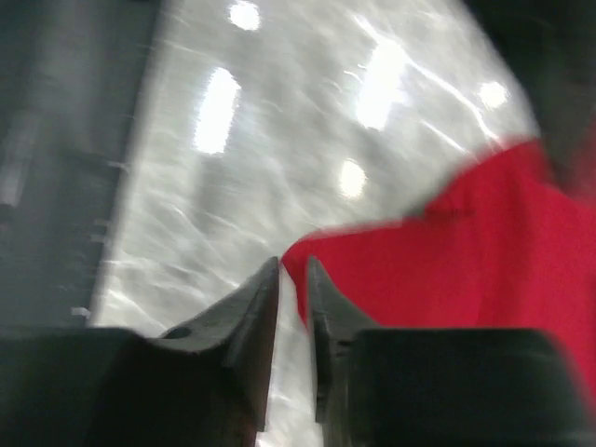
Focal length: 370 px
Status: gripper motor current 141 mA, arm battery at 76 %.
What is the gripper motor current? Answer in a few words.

141 mA

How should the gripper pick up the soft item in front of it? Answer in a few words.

Pinch a corner and lift gently.

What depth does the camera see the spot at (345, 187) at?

25.8 cm.

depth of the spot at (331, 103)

25.3 cm.

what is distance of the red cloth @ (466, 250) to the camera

26.3 cm.

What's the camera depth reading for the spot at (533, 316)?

26.9 cm.

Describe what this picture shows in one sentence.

A dark two-fingered gripper is held over a red cloth lying on a shiny grey marbled surface, with bright light reflections on the surface.

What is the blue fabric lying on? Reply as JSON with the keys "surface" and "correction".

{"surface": "a shiny grey marbled surface", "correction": "the fabric is red, not blue"}

